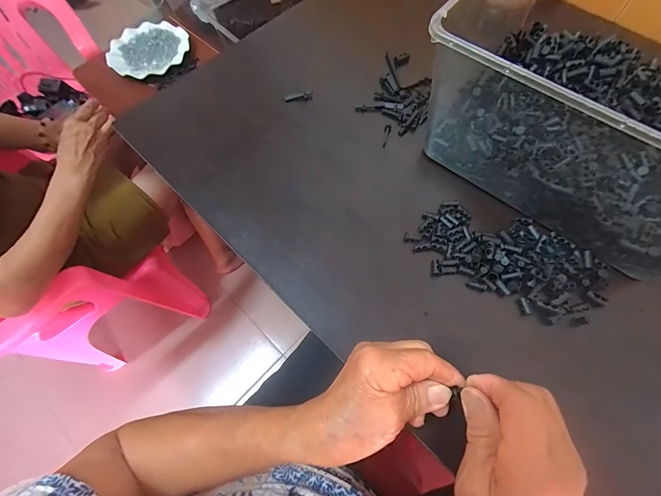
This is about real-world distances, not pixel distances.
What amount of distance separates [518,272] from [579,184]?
105 mm

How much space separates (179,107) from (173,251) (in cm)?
83.3

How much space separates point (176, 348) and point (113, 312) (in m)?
0.243

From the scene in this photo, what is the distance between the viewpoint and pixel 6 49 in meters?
1.130

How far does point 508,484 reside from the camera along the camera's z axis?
0.546 ft

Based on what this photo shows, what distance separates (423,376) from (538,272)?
15.9 centimetres

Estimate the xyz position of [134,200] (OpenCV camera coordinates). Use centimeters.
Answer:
(-46.6, -11.3, 74.5)

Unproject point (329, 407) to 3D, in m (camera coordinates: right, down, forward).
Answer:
(-0.001, 0.108, 0.213)

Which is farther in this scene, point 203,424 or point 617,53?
point 617,53

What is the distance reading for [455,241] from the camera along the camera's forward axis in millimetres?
318

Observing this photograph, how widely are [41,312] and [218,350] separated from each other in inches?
22.64

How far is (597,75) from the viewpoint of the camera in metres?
0.347

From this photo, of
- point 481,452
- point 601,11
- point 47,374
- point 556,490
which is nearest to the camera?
point 556,490

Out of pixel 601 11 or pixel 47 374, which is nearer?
pixel 601 11

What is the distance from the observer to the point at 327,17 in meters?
0.526

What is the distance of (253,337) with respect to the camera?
1069 mm

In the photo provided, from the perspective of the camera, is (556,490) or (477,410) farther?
(477,410)

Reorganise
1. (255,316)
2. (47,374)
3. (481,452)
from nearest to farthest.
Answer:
(481,452)
(255,316)
(47,374)

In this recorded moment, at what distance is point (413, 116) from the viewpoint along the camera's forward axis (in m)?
0.381

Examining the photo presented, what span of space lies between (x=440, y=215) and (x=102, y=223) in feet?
2.362

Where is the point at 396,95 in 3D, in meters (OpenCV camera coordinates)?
(0.084, -0.194, 0.400)

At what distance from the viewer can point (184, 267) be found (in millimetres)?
1177

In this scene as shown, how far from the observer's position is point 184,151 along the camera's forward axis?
423mm
